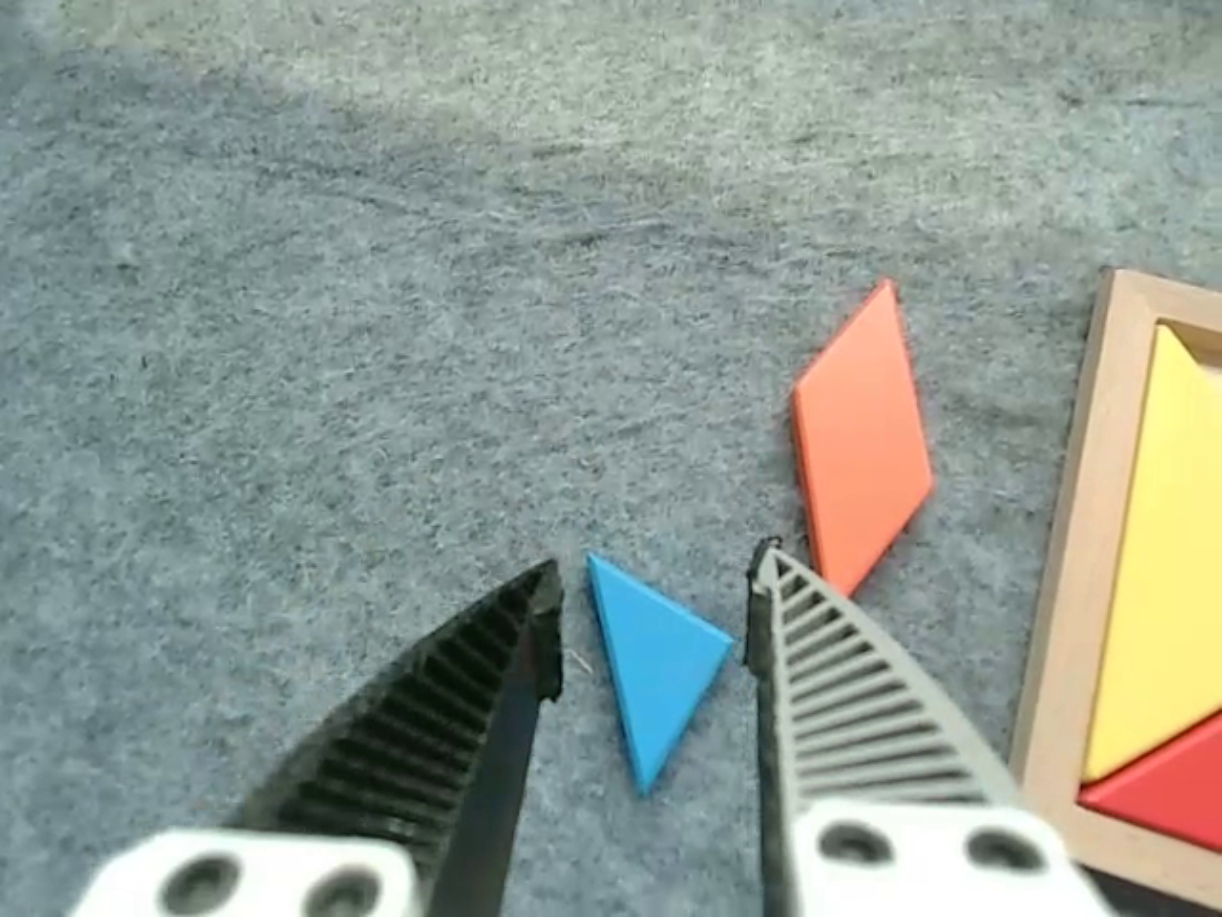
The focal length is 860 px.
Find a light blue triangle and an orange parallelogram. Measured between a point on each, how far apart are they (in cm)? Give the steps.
Light blue triangle: at (653, 660), depth ≈ 16.7 cm
Orange parallelogram: at (860, 436), depth ≈ 17.7 cm
Difference across the image ≈ 6.1 cm
Depth difference = 17.7 − 16.7 = 1.0 cm
Total distance = √(difference across the image² + depth difference²) = √(6.1² + 1.0²) = 6.2 cm
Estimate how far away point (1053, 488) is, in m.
0.183
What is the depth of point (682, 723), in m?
0.164
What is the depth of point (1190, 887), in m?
0.152
